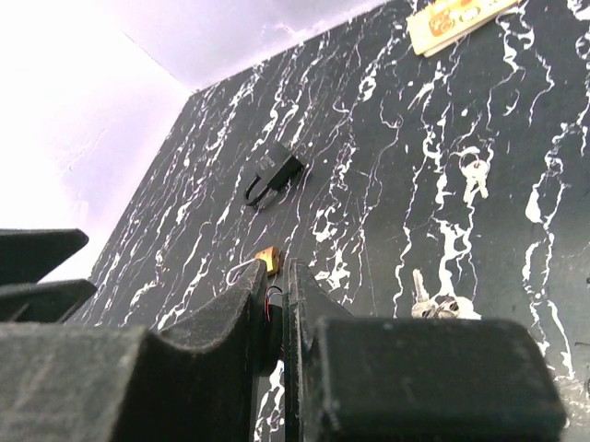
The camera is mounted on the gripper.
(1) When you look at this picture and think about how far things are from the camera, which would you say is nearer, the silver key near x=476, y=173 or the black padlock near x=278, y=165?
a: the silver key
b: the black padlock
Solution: a: the silver key
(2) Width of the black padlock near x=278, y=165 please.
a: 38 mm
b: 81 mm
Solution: a: 38 mm
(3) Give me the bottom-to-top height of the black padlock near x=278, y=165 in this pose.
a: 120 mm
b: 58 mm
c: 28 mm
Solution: c: 28 mm
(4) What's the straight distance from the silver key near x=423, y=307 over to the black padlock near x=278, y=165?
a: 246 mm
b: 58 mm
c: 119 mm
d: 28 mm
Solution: a: 246 mm
